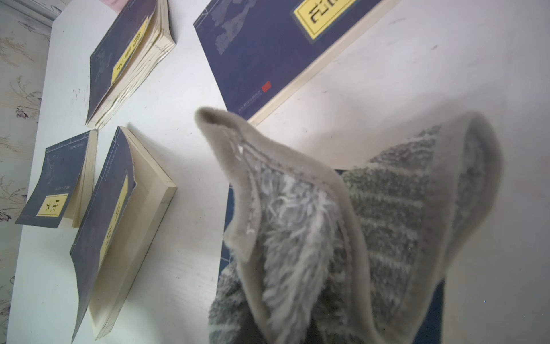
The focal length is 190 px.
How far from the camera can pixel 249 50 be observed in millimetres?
149

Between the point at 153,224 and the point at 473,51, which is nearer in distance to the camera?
the point at 473,51

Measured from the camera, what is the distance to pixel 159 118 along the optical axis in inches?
8.03

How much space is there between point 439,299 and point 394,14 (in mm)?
140

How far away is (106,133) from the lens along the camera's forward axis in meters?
0.27

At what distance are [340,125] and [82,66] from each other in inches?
17.86

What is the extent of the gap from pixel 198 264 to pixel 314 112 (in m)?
0.14

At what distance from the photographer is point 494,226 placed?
0.08 metres

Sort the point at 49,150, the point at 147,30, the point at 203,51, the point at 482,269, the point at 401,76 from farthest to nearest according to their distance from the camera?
the point at 49,150, the point at 147,30, the point at 203,51, the point at 401,76, the point at 482,269

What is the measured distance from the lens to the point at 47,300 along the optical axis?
301 millimetres

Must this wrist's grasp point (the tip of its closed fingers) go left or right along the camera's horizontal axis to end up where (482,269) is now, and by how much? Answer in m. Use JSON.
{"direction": "right", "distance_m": 0.091}

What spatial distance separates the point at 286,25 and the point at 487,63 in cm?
11.4

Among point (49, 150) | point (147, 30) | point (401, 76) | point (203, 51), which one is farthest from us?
point (49, 150)

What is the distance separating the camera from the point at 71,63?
0.36 m

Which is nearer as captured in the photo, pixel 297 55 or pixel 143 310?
pixel 297 55

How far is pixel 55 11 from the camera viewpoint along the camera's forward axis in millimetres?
430

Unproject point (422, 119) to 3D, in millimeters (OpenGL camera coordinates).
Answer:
(76, 25, -99)

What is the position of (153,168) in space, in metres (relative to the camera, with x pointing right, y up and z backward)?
(-0.119, 0.003, -0.189)

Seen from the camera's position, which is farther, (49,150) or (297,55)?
(49,150)

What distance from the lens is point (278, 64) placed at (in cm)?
13.6

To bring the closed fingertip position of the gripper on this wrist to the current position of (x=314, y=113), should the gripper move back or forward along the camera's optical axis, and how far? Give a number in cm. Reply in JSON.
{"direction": "forward", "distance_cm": 3.1}

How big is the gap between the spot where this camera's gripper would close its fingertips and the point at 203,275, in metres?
0.09

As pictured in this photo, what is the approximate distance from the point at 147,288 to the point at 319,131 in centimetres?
21.1

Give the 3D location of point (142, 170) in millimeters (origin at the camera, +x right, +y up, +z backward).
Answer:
(-134, 0, -194)

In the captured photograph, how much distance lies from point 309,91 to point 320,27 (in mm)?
37

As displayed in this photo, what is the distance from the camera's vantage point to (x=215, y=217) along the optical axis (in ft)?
0.51

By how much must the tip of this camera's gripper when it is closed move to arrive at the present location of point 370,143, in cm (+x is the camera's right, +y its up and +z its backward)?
(5.3, 6.5, -1.3)
